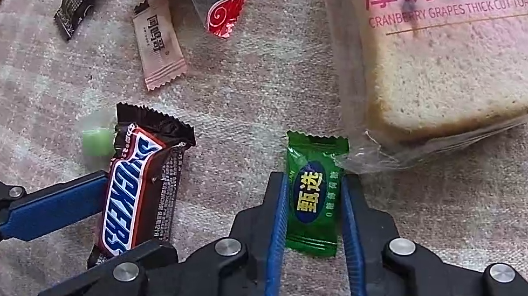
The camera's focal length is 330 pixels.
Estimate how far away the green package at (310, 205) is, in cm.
12.7
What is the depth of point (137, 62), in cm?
14.6
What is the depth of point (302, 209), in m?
0.118
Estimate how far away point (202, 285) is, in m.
0.062
